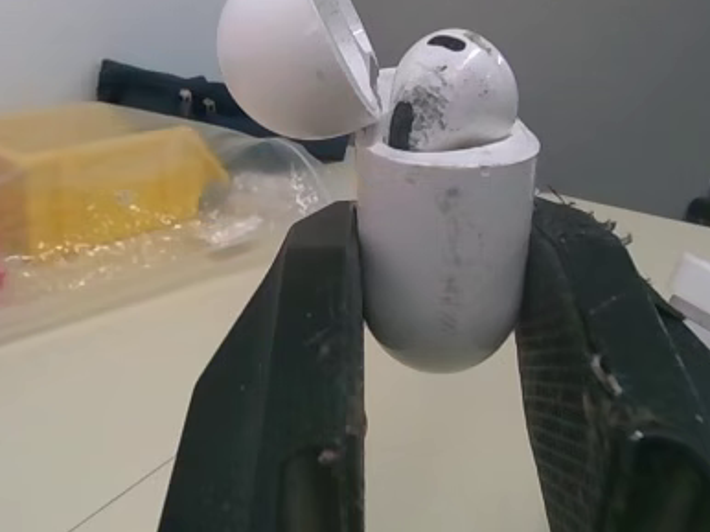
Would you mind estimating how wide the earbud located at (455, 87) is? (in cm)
Roughly 1.4 cm
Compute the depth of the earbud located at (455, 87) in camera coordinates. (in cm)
Roughly 7.7 cm
